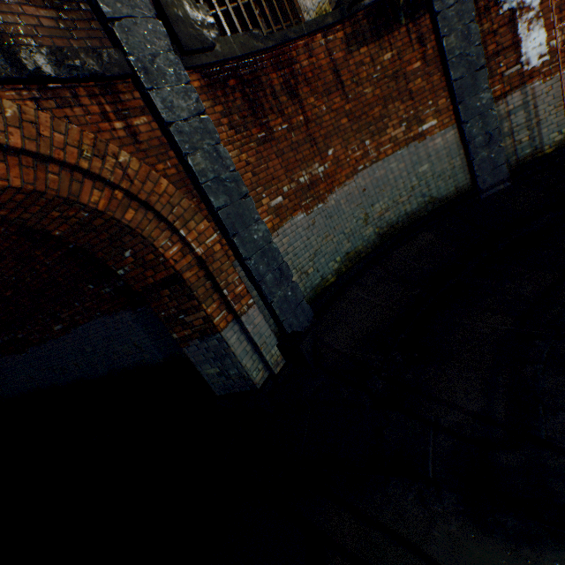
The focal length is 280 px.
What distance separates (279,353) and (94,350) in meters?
4.64

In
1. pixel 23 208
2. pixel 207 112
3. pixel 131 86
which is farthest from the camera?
pixel 207 112

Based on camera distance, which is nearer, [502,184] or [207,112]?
[207,112]

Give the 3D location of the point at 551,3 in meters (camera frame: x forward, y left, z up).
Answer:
(4.19, -3.98, 4.14)

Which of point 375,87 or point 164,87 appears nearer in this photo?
point 164,87

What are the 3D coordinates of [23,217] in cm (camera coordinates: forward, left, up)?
(289, 265, 66)

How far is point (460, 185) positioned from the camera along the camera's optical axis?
6273mm

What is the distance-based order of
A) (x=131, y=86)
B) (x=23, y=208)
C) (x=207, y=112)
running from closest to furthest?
(x=23, y=208)
(x=131, y=86)
(x=207, y=112)

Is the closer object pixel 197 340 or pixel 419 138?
pixel 197 340

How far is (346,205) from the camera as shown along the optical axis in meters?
5.57

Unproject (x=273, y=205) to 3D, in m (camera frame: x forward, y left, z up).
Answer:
(4.72, 0.15, 1.29)

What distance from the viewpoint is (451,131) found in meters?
5.90

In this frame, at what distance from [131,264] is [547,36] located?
27.5 ft

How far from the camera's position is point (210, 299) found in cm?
384

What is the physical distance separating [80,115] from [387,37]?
5.43 m

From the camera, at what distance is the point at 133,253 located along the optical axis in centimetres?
351

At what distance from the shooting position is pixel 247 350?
4.19 meters

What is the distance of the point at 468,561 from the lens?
2.21 m

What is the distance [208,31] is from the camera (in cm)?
385

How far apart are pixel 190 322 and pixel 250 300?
893mm

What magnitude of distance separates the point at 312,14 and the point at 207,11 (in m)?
4.61

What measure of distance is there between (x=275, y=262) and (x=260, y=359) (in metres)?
1.52

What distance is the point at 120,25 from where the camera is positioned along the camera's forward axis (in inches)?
125
